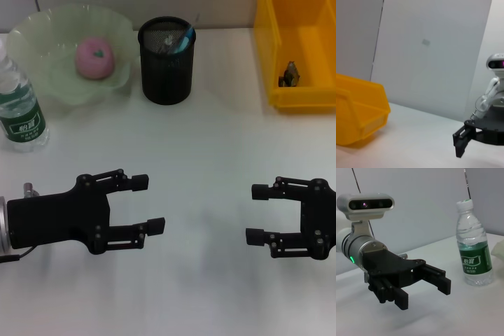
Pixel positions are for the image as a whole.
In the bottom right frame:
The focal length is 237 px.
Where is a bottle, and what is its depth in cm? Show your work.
Location: (473, 246)
Edge pixels: (464, 200), (480, 285)
Span in the image = √((480 - 464)² + (285 - 200)²) = 86 px
Real span ≈ 18.0 cm
Distance = focal length · real span / span in the image = 237 · 18.0 / 86 = 49.6 cm
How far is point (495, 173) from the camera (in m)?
0.74
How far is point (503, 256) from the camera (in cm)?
49.6
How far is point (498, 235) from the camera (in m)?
0.81
